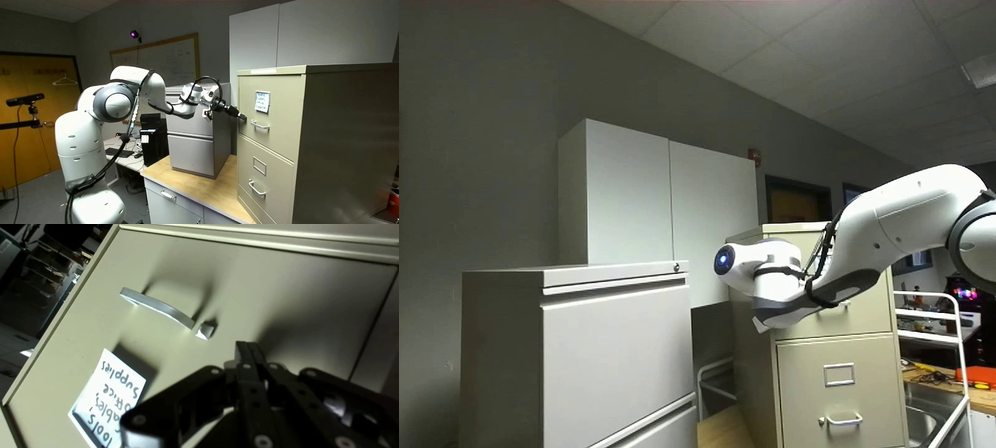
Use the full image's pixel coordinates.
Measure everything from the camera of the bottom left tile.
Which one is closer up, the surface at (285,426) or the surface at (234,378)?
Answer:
The surface at (285,426).
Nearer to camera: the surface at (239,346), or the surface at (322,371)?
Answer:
The surface at (322,371).
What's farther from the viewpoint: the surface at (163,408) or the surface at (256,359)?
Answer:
The surface at (256,359).
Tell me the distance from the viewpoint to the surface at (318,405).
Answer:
9.0 cm.
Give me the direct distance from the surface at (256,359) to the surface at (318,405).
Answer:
5.6 cm.
